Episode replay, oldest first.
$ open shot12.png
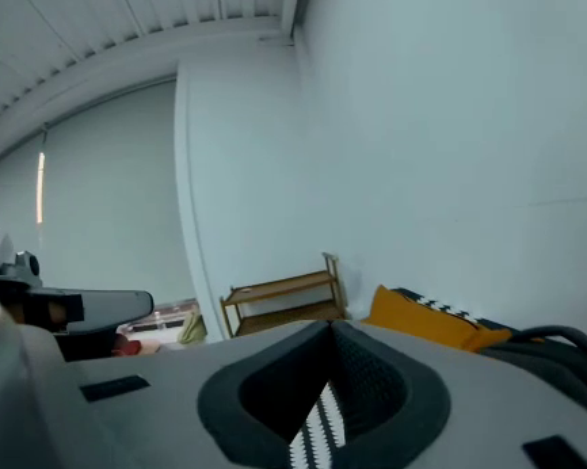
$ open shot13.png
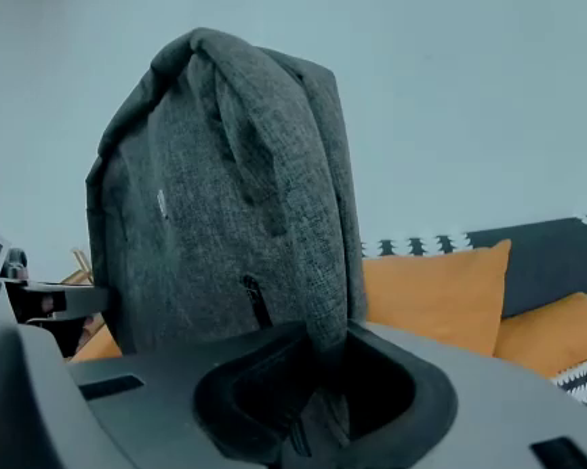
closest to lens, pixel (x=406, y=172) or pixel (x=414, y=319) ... pixel (x=414, y=319)
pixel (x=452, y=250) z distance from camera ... 0.36 m
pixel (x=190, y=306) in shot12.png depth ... 1.61 m
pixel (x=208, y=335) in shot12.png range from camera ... 1.38 m
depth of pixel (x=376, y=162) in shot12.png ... 0.79 m
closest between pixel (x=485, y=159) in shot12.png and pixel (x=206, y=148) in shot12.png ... pixel (x=485, y=159) in shot12.png
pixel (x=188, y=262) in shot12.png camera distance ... 1.57 m
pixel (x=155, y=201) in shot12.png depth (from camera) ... 1.53 m
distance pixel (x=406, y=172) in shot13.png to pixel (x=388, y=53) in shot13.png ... 0.27 m
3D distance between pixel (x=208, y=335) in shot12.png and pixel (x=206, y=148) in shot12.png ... 1.32 m
